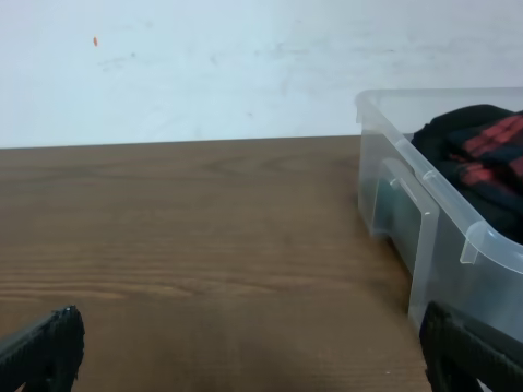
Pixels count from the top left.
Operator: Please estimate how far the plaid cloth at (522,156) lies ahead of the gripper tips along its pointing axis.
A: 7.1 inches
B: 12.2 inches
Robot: A
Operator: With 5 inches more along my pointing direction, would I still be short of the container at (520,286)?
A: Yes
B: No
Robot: B
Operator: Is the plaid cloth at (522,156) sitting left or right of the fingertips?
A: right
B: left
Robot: A
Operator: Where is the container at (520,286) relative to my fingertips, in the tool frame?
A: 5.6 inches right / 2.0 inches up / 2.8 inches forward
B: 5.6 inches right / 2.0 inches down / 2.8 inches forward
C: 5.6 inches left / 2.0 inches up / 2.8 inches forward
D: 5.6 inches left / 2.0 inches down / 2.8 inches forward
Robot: B
